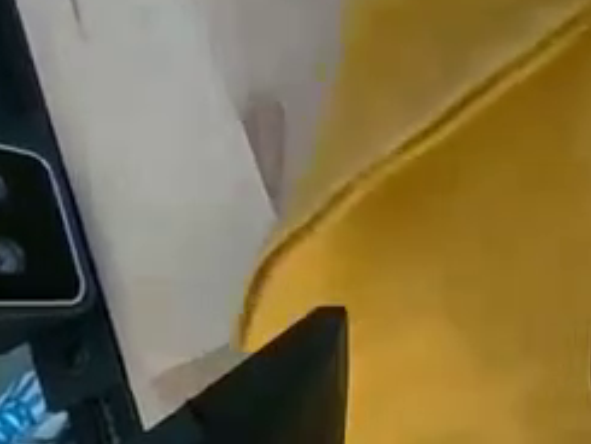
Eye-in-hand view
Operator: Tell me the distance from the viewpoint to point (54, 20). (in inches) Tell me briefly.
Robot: The depth of point (54, 20) is 9.4 inches.
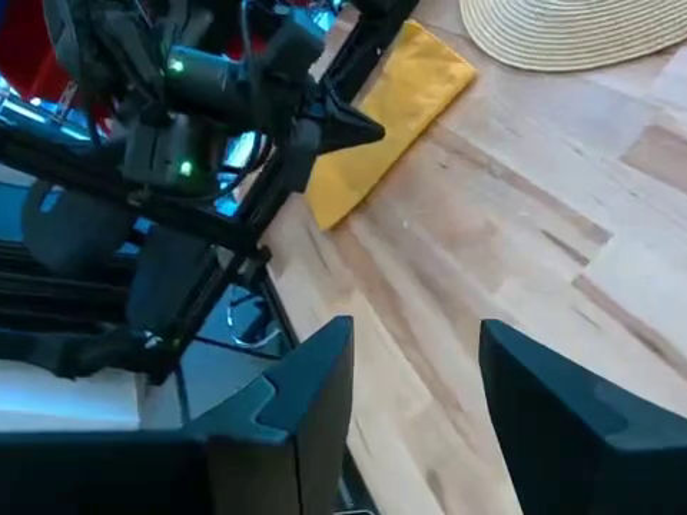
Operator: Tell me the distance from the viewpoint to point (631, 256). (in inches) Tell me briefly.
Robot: The depth of point (631, 256) is 11.0 inches.
